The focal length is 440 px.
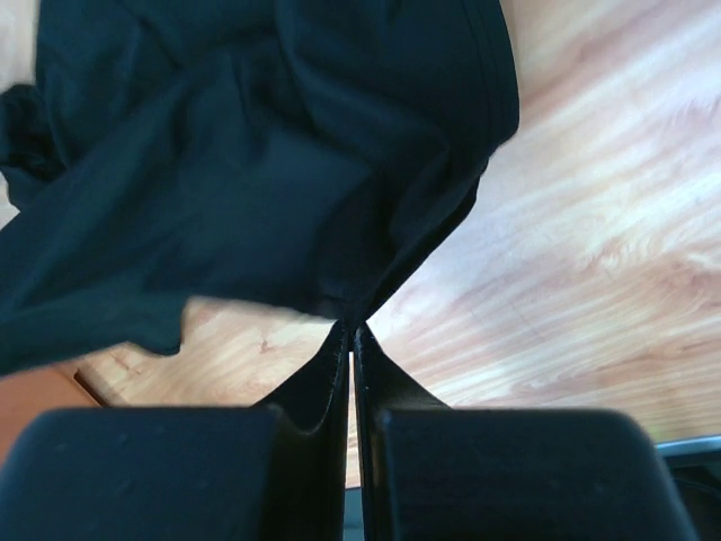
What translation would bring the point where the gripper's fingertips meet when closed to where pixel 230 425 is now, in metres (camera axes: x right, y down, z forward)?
(-0.009, -0.008, -0.116)

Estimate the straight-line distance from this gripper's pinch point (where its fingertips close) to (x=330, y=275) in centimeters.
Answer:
20.3

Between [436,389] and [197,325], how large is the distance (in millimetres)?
263

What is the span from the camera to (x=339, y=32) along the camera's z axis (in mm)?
248

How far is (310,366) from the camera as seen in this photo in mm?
98

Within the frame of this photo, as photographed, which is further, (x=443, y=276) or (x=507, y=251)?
(x=443, y=276)

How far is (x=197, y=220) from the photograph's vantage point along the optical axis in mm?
358

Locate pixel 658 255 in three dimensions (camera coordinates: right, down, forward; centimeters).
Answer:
(17.2, -0.8, 24.5)

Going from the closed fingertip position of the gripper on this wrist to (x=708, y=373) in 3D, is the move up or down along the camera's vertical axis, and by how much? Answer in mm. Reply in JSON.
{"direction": "down", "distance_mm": 45}

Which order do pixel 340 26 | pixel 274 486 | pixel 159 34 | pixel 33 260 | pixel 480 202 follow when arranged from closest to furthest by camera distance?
pixel 274 486, pixel 340 26, pixel 480 202, pixel 159 34, pixel 33 260

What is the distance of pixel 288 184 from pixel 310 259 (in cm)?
6.5

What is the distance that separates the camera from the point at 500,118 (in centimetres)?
23.8

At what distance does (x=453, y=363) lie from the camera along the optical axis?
1.144 feet

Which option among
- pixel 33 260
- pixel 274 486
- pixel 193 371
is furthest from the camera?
pixel 193 371

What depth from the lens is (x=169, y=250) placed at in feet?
1.23

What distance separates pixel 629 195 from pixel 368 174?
0.495 feet

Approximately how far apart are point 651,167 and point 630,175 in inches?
0.39

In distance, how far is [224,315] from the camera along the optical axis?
17.43 inches

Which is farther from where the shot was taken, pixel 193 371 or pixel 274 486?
pixel 193 371

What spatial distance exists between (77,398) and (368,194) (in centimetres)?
60.2

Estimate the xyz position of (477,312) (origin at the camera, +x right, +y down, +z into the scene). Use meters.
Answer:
(0.088, 0.032, 0.315)

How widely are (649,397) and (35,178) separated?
56.4 cm

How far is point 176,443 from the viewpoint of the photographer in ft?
0.11

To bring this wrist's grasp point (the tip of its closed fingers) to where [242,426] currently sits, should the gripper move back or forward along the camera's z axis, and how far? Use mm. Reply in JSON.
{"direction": "back", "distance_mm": 116}

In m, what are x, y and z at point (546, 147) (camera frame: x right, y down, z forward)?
(0.106, -0.067, 0.241)

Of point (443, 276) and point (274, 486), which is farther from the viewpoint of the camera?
point (443, 276)

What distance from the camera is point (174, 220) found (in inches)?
14.16
